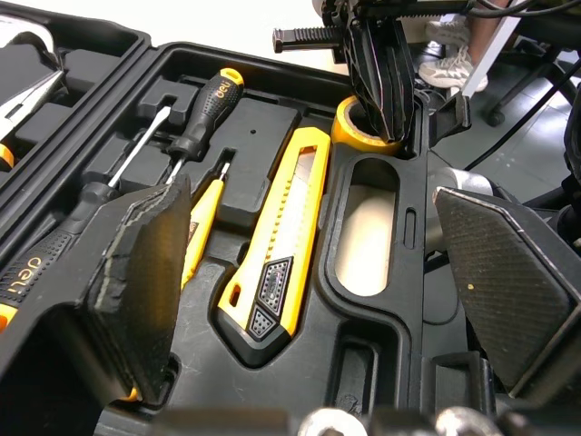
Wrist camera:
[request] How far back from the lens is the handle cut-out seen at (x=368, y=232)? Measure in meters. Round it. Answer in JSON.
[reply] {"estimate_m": 0.20}
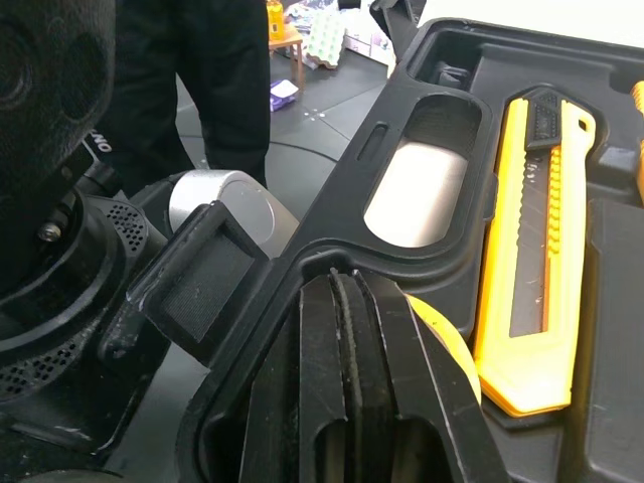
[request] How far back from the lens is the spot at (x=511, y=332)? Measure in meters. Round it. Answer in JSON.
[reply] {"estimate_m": 0.10}
